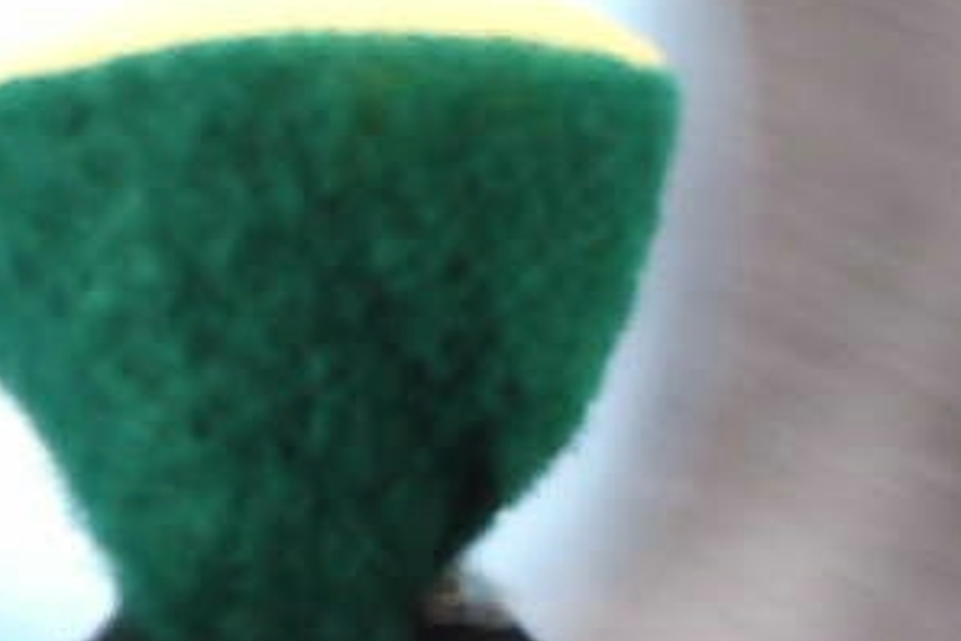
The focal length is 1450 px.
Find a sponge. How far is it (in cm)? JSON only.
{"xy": [296, 280], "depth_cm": 9.0}
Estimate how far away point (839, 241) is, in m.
0.284
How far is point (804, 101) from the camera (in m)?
0.296
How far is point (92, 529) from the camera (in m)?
0.095
